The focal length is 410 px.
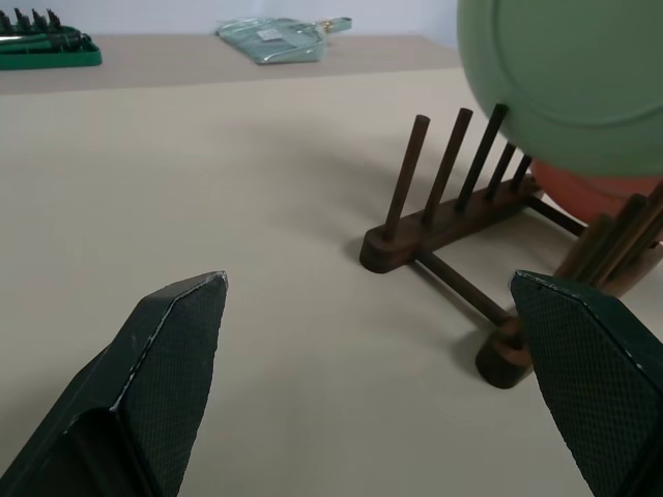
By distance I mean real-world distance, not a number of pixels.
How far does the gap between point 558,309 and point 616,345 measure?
0.054ft

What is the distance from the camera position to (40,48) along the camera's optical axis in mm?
399

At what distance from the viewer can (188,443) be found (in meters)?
0.076

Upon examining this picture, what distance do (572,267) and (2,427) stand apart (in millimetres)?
213

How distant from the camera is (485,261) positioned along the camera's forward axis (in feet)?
0.875

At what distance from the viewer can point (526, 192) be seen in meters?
0.320

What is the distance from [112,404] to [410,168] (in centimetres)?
18.1

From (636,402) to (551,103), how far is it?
0.210m

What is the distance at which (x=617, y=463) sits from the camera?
64 mm

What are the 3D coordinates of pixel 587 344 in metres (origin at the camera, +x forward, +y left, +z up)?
(0.072, -0.046, -0.017)

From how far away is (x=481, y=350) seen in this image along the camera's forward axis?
19.3 centimetres

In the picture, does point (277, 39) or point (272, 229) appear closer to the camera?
point (272, 229)

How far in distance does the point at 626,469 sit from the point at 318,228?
210 mm

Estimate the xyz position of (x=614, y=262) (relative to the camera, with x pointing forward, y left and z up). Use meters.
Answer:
(0.159, -0.112, -0.005)

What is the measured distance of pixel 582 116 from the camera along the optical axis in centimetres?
21.4

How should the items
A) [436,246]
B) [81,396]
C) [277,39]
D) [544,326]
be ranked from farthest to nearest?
1. [277,39]
2. [436,246]
3. [544,326]
4. [81,396]

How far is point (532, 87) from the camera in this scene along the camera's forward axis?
23.2cm

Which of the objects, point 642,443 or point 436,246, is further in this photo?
point 436,246

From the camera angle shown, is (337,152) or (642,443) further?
(337,152)

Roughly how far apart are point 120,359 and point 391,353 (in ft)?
0.476

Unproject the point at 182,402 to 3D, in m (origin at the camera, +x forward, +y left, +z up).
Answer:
(0.074, 0.027, -0.028)

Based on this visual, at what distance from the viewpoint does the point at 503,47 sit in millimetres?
238

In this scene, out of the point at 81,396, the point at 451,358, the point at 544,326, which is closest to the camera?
the point at 81,396
